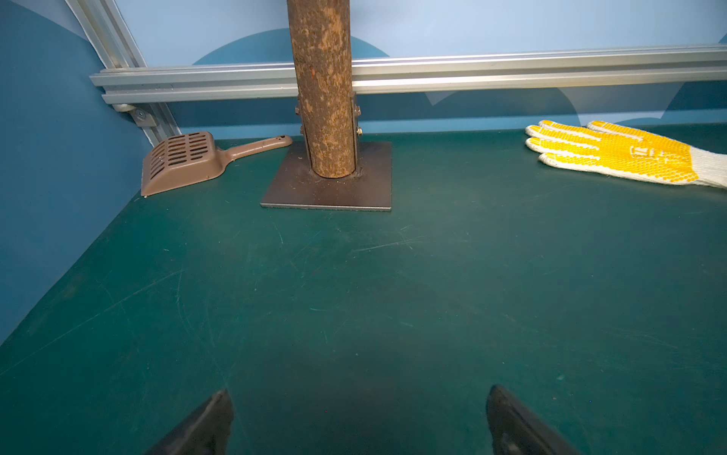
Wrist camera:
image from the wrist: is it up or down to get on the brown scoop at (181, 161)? It has to go up to point at the brown scoop at (181, 161).
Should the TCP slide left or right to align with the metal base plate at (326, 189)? Left for the metal base plate at (326, 189).
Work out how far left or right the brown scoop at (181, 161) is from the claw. Approximately 8.6 inches left.
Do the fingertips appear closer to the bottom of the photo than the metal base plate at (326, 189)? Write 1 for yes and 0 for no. 1.
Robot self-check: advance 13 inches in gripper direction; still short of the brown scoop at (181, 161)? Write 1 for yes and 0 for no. 0
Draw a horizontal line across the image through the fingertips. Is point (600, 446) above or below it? Point (600, 446) appears below the fingertips in the image.
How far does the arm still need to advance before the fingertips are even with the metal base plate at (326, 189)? Approx. 8.5 inches.
